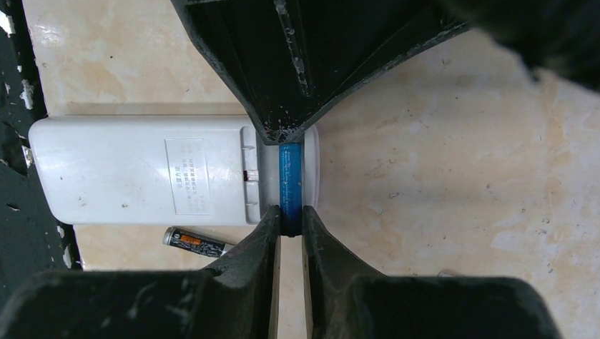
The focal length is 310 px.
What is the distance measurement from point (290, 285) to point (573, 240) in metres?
0.16

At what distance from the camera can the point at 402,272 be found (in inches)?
7.07

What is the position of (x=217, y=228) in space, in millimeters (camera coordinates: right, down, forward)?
(-46, 33, 173)

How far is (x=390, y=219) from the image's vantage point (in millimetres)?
168

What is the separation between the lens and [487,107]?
0.15 m

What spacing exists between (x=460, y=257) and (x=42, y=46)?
239mm

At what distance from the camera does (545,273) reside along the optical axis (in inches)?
7.01

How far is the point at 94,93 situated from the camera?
5.86 inches

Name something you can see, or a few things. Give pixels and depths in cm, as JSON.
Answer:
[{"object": "dark battery", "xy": [194, 240], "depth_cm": 16.7}, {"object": "desk", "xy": [463, 176], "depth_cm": 15.9}, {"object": "remote control", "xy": [141, 169], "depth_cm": 14.2}, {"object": "blue battery", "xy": [290, 185], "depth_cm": 13.9}]

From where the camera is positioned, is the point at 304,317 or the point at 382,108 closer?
the point at 382,108

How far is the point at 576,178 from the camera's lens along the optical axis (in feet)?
0.52

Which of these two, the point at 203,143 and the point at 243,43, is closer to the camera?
the point at 243,43

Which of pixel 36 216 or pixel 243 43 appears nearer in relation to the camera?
pixel 243 43

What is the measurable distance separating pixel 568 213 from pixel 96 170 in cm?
24.2

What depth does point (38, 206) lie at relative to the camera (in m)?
0.17

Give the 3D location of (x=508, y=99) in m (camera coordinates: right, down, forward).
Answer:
(0.099, -0.033, 0.146)

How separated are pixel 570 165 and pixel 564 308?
9.6cm

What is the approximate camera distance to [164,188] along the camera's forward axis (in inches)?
5.71
